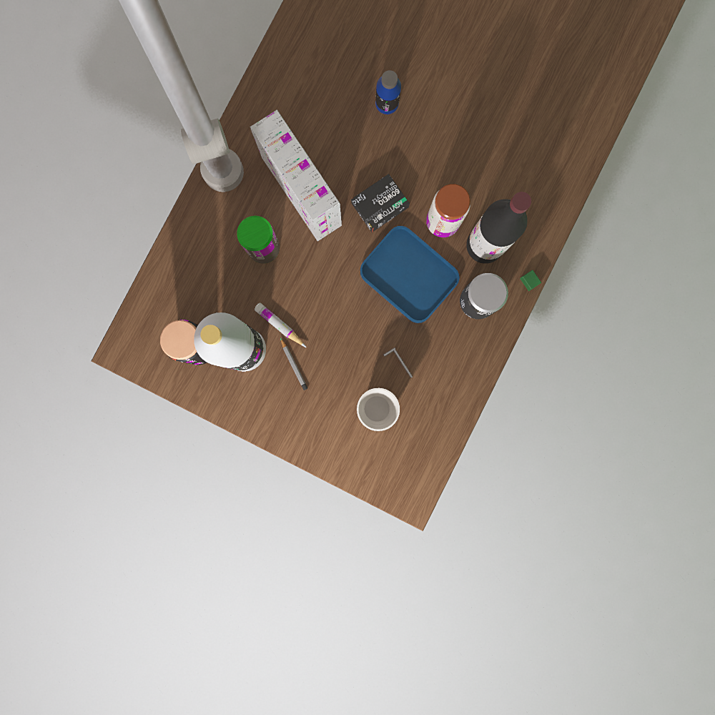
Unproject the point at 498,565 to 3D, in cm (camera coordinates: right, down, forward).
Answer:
(40.1, 59.2, 191.1)

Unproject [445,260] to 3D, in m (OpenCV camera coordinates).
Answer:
(0.176, -0.193, 1.338)

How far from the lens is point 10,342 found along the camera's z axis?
6.391 feet

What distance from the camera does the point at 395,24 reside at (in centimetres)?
138.4

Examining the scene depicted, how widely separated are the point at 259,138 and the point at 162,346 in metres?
0.410

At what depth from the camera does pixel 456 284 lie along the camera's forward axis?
1335mm

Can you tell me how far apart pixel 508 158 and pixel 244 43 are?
1050mm

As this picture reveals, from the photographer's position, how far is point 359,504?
6.302 feet

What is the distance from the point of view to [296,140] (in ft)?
3.961

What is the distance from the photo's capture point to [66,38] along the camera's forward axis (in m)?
2.004

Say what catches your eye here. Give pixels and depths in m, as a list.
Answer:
- bottle (387, 93): 1.289 m
- box (297, 175): 1.203 m

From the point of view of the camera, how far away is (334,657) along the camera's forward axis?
189.5 cm

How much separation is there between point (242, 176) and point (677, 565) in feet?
5.214

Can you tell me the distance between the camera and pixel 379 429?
1247 mm

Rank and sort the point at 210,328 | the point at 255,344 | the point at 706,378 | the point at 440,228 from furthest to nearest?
the point at 706,378 > the point at 440,228 > the point at 255,344 > the point at 210,328

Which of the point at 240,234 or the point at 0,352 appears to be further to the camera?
the point at 0,352

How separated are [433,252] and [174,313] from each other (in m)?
0.533

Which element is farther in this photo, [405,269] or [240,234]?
[405,269]
